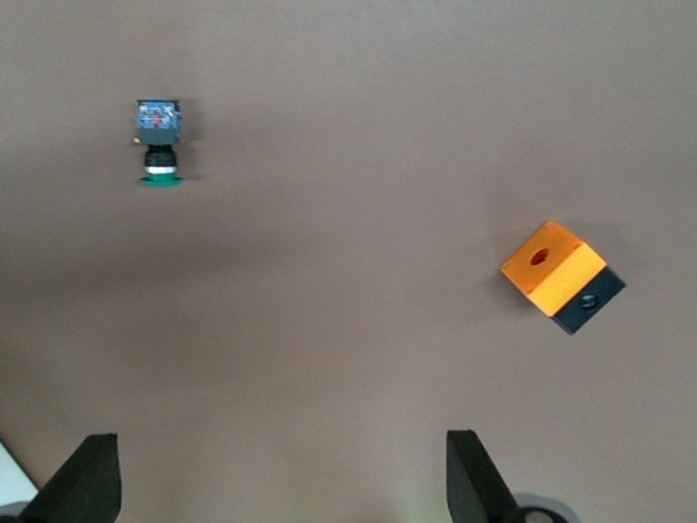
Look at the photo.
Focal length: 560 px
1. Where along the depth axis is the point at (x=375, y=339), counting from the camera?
24.2in
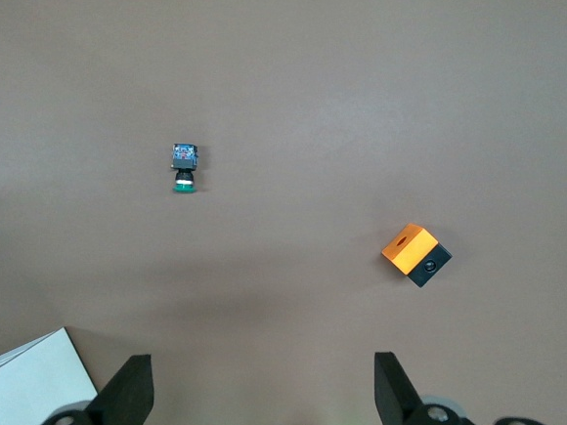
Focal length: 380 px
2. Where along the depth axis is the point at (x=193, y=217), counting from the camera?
26.2in
